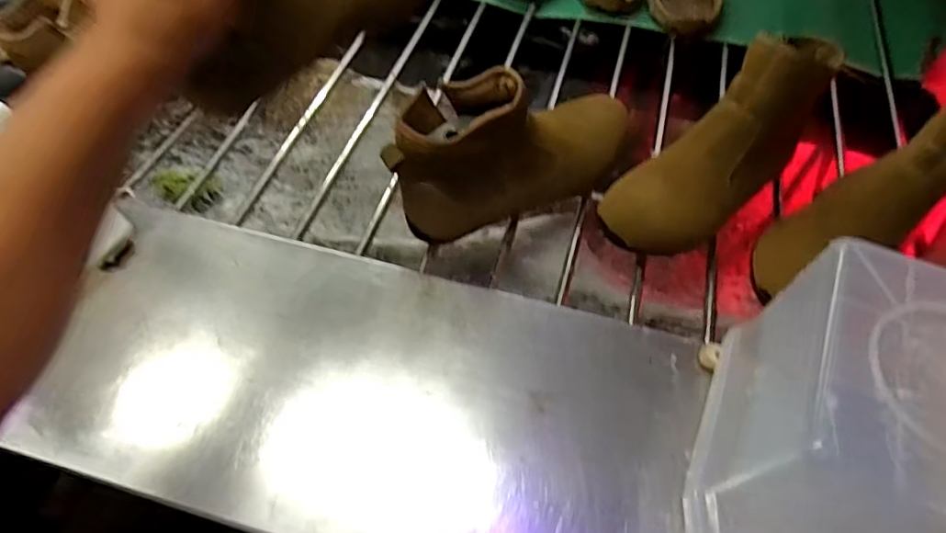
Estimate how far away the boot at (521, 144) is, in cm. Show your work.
Opposite edges: (400, 192), (629, 111)
True size ≈ 24.0 cm
Size in pixels = √((629 - 400)² + (192 - 111)²) = 243 px
Focal length ≈ 540 px
Depth = focal length · true size / size in pixels = 540 · 24.0 / 243 = 53.3 cm
